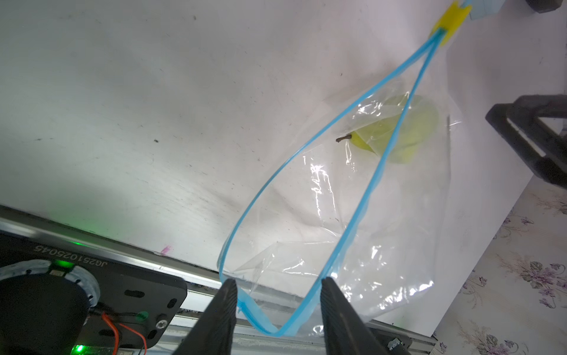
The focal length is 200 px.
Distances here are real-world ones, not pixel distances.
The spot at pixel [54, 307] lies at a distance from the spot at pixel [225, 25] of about 9 in.
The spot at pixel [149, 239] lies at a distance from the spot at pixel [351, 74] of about 10 in.
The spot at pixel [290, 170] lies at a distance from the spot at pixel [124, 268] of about 7 in.
